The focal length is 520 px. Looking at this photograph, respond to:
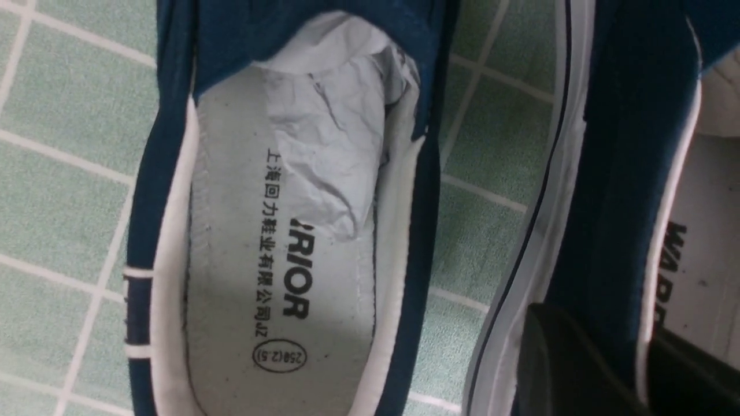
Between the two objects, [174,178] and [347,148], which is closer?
[174,178]

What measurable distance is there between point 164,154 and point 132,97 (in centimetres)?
6.8

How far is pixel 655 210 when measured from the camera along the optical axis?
0.089m

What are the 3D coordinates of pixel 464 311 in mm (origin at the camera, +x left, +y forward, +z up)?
(-34, 194, -36)

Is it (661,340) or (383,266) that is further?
(383,266)

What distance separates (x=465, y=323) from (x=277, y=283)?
0.245 feet

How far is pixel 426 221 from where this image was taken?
0.124 m

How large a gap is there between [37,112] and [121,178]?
0.033m

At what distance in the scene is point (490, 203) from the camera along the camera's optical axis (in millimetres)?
190

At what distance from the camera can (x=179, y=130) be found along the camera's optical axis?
0.382 ft

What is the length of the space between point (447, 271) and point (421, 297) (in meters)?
0.066

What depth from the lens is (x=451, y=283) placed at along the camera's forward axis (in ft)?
0.631

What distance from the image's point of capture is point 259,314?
162 millimetres

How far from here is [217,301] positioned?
16.1cm

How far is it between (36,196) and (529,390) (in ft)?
0.540

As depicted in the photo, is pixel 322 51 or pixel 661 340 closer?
pixel 661 340

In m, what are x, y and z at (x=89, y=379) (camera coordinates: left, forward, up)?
(0.099, 0.184, -0.058)

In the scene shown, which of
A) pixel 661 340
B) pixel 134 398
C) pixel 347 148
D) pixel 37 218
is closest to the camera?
pixel 661 340

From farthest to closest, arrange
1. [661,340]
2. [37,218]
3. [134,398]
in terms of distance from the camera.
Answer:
[37,218] → [134,398] → [661,340]

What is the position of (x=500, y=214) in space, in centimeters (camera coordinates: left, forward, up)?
(-4.7, 19.1, 0.0)

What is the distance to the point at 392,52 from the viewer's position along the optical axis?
0.132 m

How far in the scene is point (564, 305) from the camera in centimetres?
11.0

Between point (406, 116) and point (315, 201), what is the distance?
39mm
